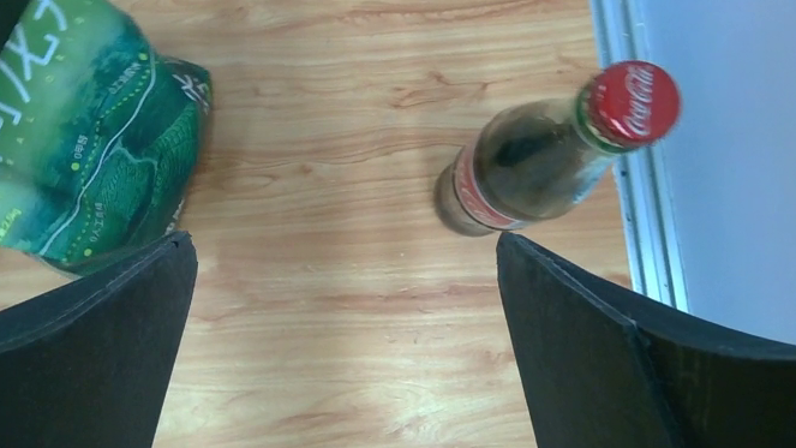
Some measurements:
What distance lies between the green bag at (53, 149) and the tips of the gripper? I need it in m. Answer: 0.230 metres.
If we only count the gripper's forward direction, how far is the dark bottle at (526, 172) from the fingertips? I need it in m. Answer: 0.068 metres.
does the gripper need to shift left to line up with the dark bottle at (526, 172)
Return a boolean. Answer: False
